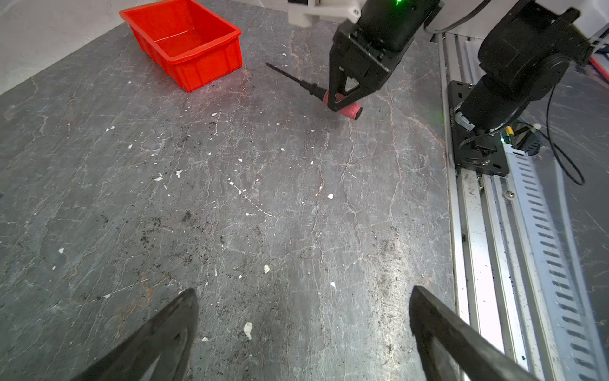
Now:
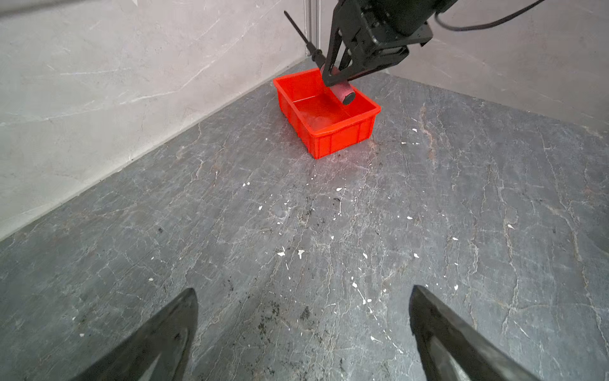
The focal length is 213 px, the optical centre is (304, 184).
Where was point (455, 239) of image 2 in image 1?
[313, 131]
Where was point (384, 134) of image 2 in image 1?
[256, 61]
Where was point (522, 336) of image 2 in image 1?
[353, 179]
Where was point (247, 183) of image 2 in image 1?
[111, 127]
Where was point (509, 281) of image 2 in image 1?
[348, 149]
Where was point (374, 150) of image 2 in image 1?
[248, 76]
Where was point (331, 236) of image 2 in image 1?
[208, 153]
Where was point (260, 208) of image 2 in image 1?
[130, 146]
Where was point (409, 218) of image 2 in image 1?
[278, 124]
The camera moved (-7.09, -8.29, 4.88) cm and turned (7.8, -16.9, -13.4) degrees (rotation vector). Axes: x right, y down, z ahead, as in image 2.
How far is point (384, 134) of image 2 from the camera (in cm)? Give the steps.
Match in image 1: (256, 61)
Lens distortion: small, but non-square pixels can throw off triangulation
Estimated depth ≈ 41.7 cm
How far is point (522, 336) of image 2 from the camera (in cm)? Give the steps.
Match in image 1: (353, 179)
Lens distortion: small, but non-square pixels can throw off triangulation
Estimated depth ≈ 20.8 cm
